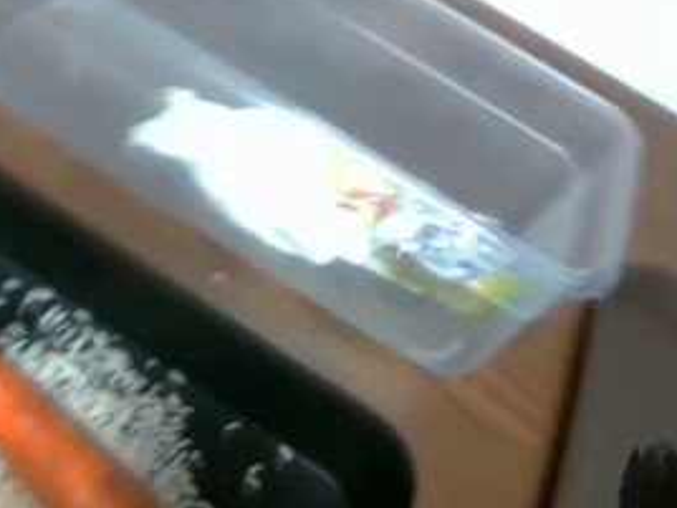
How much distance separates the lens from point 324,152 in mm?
316

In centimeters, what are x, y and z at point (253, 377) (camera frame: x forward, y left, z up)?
(32.1, 3.4, -4.8)

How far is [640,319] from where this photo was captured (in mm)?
465

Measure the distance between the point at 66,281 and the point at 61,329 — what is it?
0.02m

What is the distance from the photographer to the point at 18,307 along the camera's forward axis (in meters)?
0.32

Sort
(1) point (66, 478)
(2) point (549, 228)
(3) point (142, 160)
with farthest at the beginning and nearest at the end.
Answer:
(2) point (549, 228)
(3) point (142, 160)
(1) point (66, 478)

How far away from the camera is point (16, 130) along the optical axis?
0.37 m

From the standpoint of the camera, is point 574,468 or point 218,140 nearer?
point 218,140

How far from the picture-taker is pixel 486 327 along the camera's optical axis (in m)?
0.36

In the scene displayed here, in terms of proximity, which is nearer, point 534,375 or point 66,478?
point 66,478

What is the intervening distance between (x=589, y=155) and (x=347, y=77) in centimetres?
12.5

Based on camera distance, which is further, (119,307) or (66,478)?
(119,307)

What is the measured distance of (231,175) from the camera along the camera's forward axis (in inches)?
13.71

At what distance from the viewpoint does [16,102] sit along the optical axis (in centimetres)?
37.1

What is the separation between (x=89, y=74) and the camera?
337 mm

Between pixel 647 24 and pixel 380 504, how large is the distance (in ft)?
1.41

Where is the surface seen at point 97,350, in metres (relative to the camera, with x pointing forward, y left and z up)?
(0.323, 0.097, -0.039)

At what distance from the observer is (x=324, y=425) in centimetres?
32.0

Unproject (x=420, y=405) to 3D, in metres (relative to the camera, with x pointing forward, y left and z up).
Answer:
(0.376, -0.035, -0.067)

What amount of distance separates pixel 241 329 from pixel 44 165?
0.436 feet

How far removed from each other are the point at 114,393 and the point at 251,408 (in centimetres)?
5.4

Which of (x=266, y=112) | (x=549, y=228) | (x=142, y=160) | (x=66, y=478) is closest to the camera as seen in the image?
(x=66, y=478)
